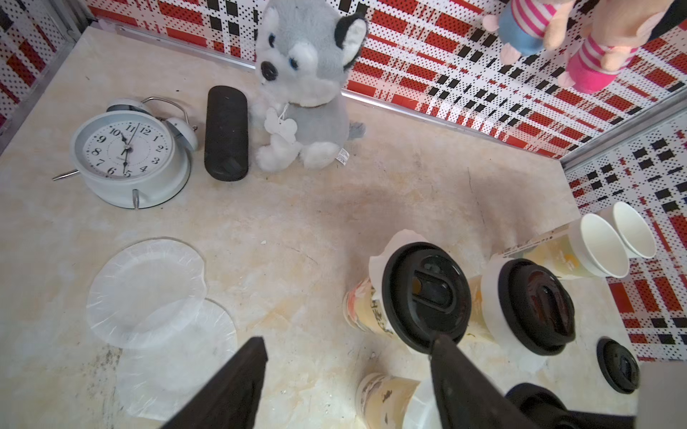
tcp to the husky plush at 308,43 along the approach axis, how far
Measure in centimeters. 24.1 cm.
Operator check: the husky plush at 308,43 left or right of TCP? Left.
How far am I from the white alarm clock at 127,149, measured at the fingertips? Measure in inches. 14.4 in.
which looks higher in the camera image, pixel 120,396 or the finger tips The finger tips.
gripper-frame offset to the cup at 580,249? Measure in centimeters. Right: 32.3 cm, then down: 10.6 cm, then forward: 21.3 cm.
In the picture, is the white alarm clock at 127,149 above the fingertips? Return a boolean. True.
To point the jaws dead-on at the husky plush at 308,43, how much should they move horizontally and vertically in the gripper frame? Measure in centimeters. Left: 4.0 cm, then up: 12.1 cm.
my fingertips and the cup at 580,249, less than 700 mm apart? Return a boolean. True
